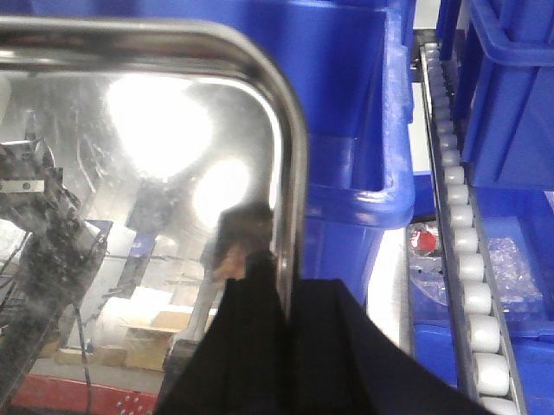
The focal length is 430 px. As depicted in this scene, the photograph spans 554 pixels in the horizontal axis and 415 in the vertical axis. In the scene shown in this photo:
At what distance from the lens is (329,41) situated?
474 mm

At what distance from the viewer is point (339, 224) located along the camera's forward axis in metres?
0.24

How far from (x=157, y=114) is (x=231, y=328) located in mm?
95

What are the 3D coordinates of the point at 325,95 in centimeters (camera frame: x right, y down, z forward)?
(6.1, -12.5, 52.0)

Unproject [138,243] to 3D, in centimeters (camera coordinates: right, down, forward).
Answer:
(-5.2, 1.8, 15.9)

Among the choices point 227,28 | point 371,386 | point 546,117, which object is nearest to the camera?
point 371,386

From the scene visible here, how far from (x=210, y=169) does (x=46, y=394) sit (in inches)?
4.18

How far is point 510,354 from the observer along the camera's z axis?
1.109ft

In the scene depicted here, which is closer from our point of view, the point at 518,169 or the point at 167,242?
the point at 167,242

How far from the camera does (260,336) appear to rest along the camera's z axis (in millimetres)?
90

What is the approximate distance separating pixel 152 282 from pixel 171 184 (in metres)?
0.04

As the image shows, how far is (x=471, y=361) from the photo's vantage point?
0.34 meters

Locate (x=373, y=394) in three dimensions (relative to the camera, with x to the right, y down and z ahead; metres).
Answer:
(0.016, 0.032, 0.069)

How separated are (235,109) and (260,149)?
17mm

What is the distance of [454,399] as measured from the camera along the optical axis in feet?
0.22

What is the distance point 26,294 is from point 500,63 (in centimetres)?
39.6

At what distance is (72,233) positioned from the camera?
0.528ft

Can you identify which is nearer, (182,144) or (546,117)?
(182,144)

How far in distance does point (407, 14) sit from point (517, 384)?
1.192 ft

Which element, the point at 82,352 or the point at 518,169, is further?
the point at 518,169

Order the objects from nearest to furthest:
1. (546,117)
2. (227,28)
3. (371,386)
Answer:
(371,386) → (227,28) → (546,117)

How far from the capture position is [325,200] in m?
0.23

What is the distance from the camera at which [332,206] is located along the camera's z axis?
233mm
